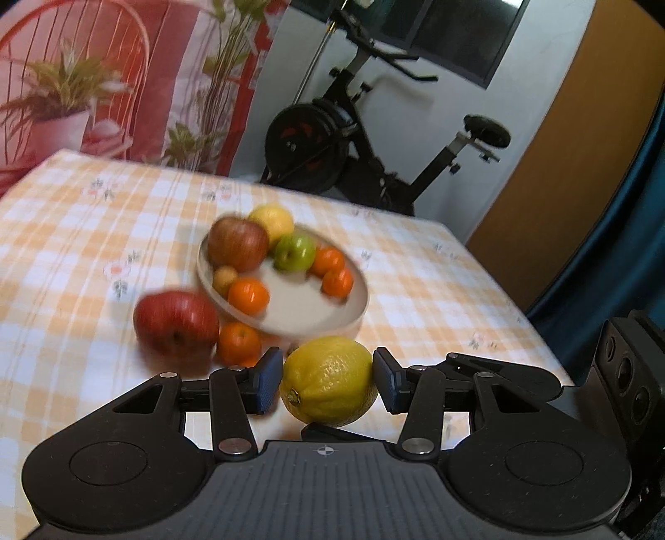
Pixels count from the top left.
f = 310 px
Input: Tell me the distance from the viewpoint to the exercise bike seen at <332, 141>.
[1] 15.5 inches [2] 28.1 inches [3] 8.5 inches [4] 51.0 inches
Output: [4] 51.0 inches
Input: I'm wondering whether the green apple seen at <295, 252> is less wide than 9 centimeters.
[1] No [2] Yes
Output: [2] Yes
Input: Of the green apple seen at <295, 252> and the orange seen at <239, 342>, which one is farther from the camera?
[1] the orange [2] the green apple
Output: [2] the green apple
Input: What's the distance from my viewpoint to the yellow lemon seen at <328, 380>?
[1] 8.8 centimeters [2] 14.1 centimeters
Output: [2] 14.1 centimeters
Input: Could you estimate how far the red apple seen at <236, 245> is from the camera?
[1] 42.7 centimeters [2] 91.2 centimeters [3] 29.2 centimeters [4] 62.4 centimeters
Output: [3] 29.2 centimeters
